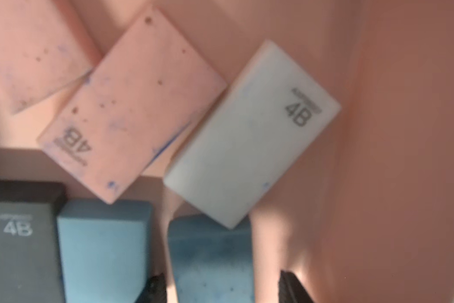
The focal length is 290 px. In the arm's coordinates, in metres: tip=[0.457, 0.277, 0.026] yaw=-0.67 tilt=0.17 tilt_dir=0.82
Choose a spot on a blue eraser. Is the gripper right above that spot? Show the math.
Blue eraser: at (211, 290)
Spot straight below the gripper: (215, 284)
Offset right in the image ≈ -0.001 m
Offset up in the image ≈ 0.002 m
Image right, in the arm's axes = (cos(yaw), sin(yaw)) = (cos(-0.67), sin(-0.67)) = (0.784, -0.621)
Image up, in the arm's axes = (-sin(yaw), cos(yaw)) = (0.621, 0.784)
Move = offset right × image right + offset up × image up = -0.001 × (0.784, -0.621) + 0.002 × (0.621, 0.784) = (0.000, 0.002) m
Goal = tip + move = (0.457, 0.277) + (0.000, 0.002) = (0.457, 0.279) m
Distance to move = √(0.000² + 0.002²) = 0.002 m
Lined up (within 0.02 m)? 0.002 < 0.02, so yes
